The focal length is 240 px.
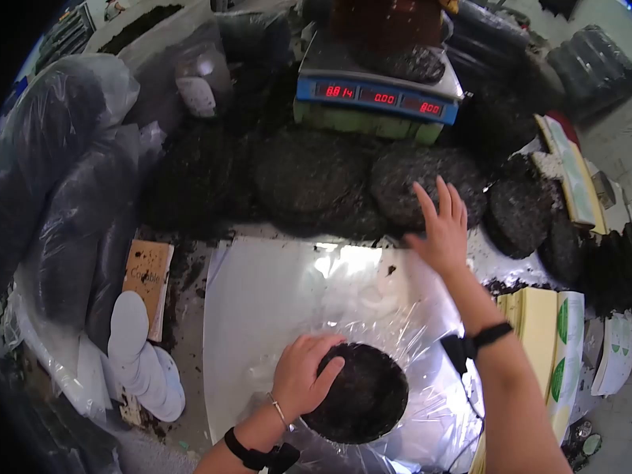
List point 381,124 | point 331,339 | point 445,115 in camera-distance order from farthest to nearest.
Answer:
point 381,124
point 445,115
point 331,339

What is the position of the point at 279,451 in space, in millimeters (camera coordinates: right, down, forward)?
(-71, 330, 267)

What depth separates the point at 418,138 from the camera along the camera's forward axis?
525 millimetres

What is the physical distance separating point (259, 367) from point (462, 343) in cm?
33.7

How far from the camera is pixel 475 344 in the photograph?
0.265 metres

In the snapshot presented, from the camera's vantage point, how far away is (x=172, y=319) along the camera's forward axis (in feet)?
1.388

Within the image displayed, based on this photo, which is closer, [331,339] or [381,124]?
[331,339]

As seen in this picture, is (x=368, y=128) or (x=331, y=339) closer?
(x=331, y=339)

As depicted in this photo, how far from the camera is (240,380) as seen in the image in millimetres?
370

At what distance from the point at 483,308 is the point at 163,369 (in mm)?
579

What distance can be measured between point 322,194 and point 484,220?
0.376 meters

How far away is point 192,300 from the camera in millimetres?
438

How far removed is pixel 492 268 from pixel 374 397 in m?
0.385

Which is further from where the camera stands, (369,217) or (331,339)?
(369,217)

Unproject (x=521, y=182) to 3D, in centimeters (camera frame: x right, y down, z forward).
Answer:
(57.5, -16.7, 49.6)

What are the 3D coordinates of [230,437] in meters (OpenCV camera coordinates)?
(-0.137, 0.283, 0.246)

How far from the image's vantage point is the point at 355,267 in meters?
0.443

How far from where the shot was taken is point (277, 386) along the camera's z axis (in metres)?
0.300

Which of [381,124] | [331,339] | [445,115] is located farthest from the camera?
[381,124]

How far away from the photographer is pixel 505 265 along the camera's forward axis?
0.448m

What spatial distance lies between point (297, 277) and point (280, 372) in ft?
0.562

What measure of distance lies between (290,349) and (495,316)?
0.313 m

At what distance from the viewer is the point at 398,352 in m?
0.335
